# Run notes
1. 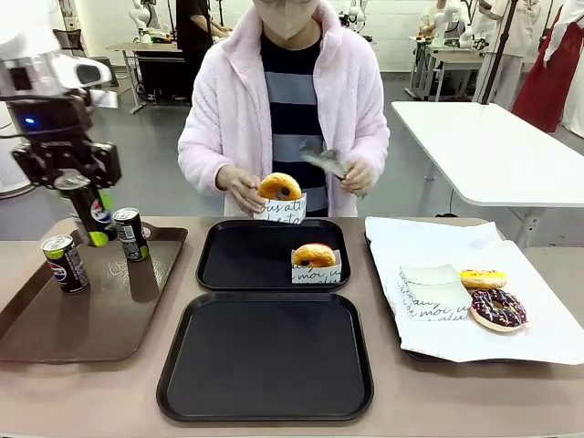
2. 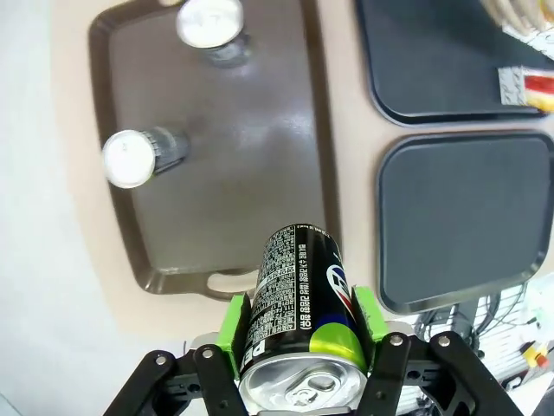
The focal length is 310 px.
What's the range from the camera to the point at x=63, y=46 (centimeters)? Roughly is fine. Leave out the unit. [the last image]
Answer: 31
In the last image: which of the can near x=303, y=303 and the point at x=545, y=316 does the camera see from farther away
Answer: point at x=545, y=316
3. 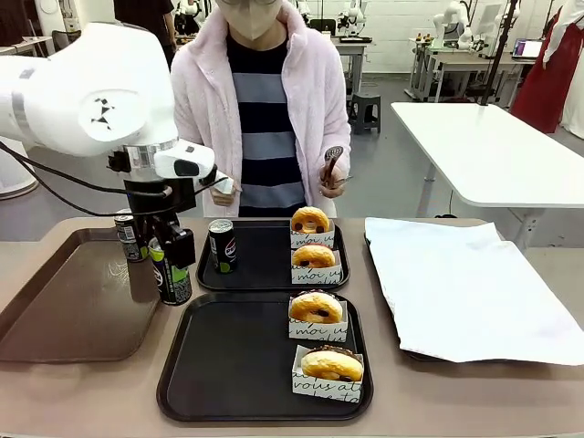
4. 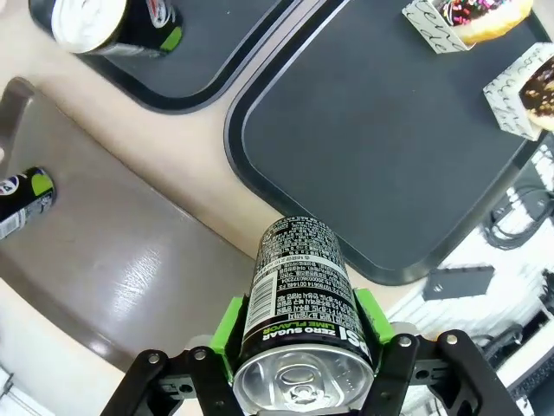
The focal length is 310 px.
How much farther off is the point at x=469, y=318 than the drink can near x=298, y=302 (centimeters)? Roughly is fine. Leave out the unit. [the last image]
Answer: 47
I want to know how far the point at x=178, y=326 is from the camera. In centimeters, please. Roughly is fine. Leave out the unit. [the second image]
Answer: 47
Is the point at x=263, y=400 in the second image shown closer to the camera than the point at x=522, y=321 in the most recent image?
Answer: Yes
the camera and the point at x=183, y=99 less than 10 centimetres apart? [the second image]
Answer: No
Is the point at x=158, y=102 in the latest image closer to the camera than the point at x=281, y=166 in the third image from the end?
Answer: Yes
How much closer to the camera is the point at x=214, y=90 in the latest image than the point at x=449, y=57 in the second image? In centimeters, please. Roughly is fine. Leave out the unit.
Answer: 8
